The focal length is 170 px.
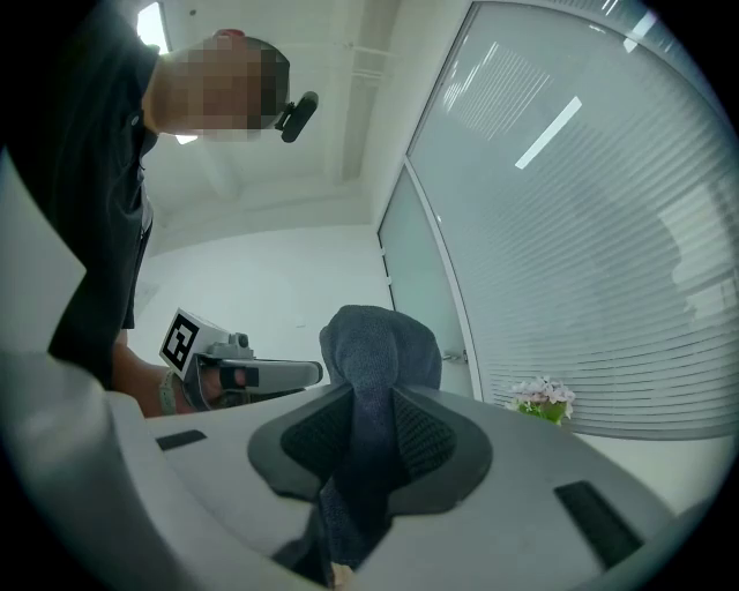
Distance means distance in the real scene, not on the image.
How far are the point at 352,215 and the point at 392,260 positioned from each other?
824 millimetres

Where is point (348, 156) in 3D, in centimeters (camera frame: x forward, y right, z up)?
(190.7, -28.5, 180.2)

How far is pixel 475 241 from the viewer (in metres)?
0.653

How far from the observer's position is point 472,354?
699 mm

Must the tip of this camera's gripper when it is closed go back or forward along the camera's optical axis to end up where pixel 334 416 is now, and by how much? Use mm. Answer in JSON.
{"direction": "back", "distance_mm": 27}

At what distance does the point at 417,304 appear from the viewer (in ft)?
4.021

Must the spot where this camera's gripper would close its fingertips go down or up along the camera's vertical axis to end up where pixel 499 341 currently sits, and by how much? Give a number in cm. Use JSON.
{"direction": "down", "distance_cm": 12.9}

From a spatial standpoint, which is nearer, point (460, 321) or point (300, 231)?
point (460, 321)

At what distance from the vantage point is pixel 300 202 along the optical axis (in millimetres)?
1924

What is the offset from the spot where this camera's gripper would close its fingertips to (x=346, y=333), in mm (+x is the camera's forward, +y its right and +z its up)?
(8, -8, 28)

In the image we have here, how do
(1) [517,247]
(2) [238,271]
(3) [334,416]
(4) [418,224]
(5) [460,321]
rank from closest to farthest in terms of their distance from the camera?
(3) [334,416]
(1) [517,247]
(5) [460,321]
(4) [418,224]
(2) [238,271]

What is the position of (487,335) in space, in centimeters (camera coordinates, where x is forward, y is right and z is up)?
(64.2, 49.4, -17.0)

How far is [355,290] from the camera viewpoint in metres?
1.666

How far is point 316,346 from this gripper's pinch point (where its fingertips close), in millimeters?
1498

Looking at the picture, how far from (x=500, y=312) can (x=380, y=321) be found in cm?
67.3

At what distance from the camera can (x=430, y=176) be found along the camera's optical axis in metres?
0.847

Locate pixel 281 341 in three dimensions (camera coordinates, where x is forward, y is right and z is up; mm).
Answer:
(1428, -792, -412)

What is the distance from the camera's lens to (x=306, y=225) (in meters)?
1.826

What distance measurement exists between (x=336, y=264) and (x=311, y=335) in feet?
2.370

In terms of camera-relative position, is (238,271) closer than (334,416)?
No

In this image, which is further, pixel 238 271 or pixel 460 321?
pixel 238 271

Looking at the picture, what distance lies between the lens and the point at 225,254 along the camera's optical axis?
5.085 ft

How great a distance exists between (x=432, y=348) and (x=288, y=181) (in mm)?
2735

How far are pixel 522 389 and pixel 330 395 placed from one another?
59.4 cm

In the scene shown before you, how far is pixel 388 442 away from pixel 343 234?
1911 millimetres

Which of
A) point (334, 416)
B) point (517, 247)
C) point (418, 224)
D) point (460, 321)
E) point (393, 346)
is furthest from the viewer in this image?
point (418, 224)

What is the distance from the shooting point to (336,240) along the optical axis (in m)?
1.789
